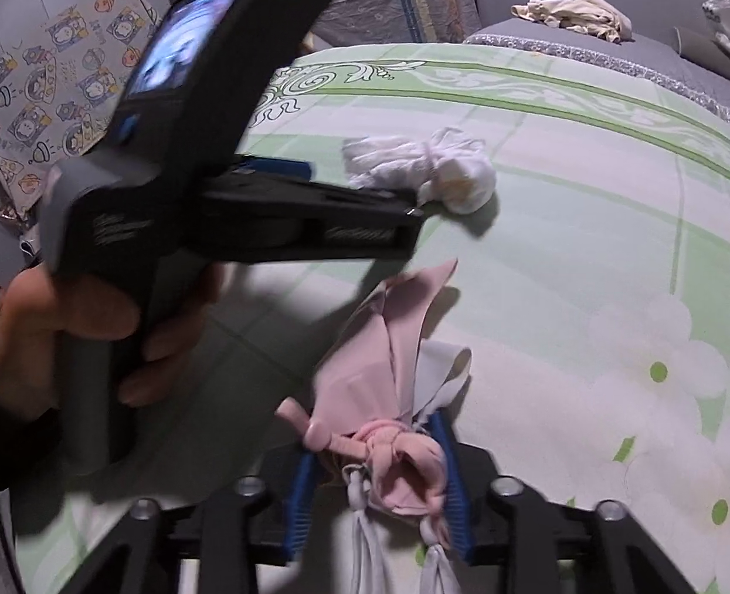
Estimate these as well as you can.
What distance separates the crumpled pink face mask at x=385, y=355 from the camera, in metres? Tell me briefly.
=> 0.121 m from the camera.
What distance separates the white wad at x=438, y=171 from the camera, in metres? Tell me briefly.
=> 0.179 m from the camera.
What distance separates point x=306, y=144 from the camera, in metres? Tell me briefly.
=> 0.284 m from the camera.
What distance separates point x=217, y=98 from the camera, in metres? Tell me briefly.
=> 0.082 m from the camera.
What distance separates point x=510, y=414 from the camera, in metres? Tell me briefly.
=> 0.115 m from the camera.
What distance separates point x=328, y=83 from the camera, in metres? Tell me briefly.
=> 0.379 m from the camera.
